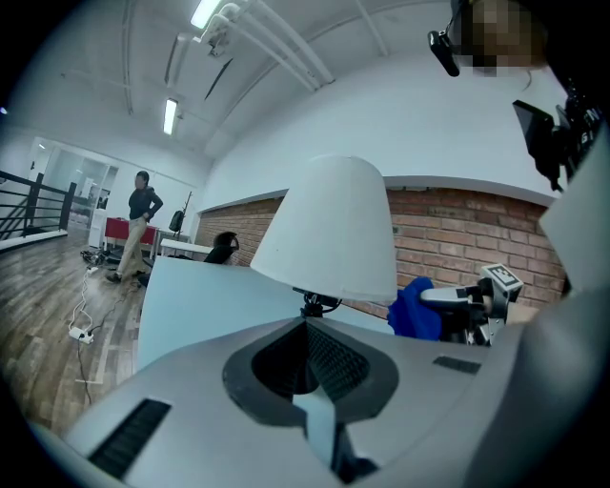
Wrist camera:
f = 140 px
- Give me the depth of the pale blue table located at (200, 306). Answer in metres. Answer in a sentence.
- The pale blue table located at (200, 306) appears at a camera distance of 0.393 m.
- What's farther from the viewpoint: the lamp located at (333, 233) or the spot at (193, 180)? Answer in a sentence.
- Comparing the spot at (193, 180) and the lamp located at (333, 233), the more distant object is the spot at (193, 180).
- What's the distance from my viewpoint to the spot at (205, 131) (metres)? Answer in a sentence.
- The z-distance from the camera to the spot at (205, 131) is 2.436 m.
